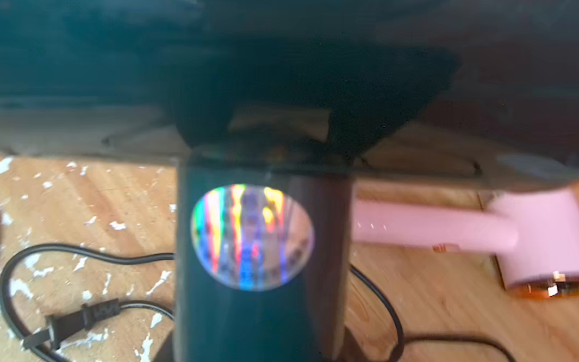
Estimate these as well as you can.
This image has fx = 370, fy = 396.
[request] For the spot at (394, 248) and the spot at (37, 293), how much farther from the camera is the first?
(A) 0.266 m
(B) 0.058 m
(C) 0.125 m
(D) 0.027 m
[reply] B
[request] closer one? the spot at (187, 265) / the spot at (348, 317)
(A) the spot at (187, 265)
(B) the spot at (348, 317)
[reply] A
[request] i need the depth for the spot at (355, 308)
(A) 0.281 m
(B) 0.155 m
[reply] A
